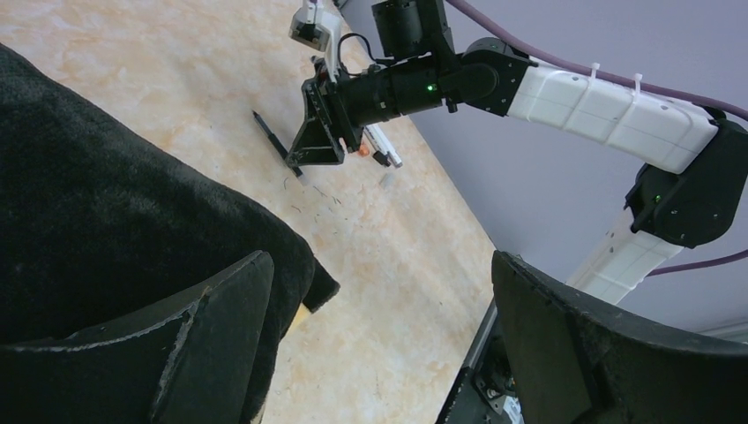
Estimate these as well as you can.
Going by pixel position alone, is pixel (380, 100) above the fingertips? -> Yes
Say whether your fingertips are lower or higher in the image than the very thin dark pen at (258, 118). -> Lower
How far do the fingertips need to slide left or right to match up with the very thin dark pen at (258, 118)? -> Left by 16.2 centimeters
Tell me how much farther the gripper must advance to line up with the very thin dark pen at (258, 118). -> Approximately 33.5 centimeters
